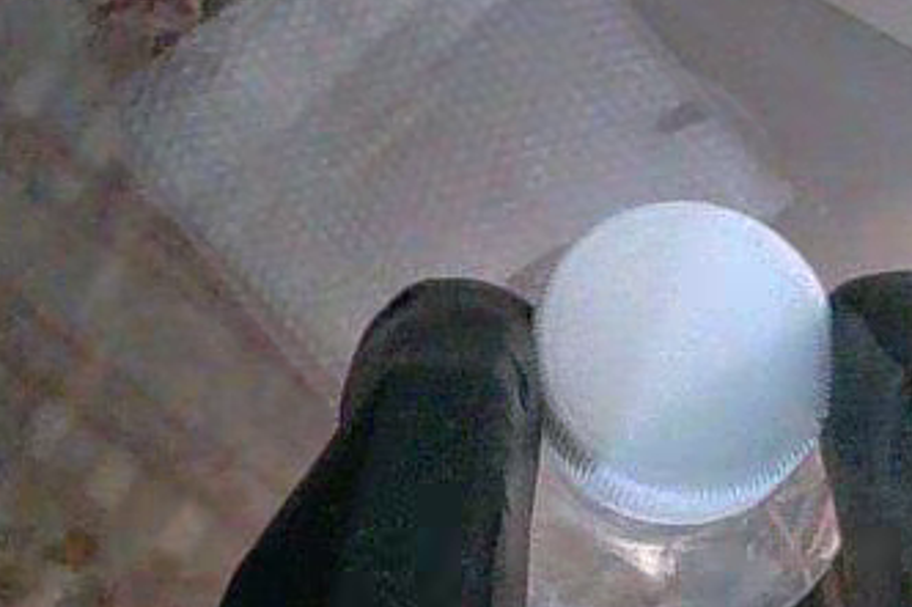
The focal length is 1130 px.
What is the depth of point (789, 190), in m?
0.64
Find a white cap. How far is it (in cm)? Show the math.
Position in the image: (682, 317)
Opposite edges: (682, 204), (682, 523)
Size in pixels = 523 - 204 = 319 px
True size ≈ 2.8 cm
Depth = focal length × true size / size in pixels = 1130 × 2.8 / 319 = 9.9 cm
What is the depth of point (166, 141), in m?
0.67
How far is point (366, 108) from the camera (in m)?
0.66
